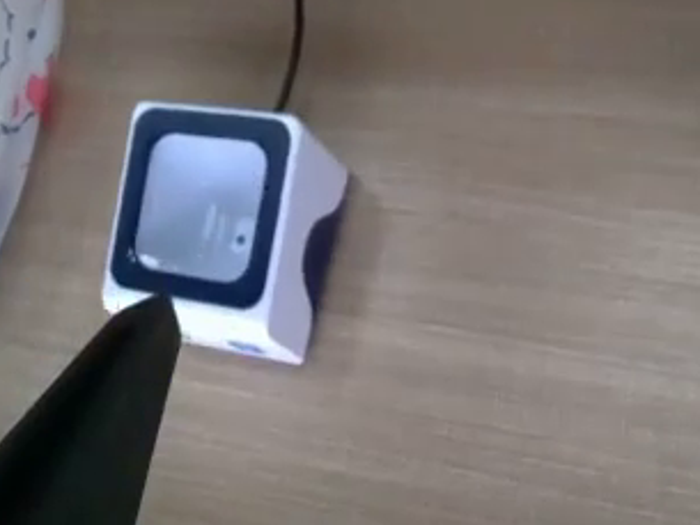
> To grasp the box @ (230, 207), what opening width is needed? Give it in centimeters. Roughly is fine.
Approximately 10 cm.
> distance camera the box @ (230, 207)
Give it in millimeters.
Somewhere near 353 mm.
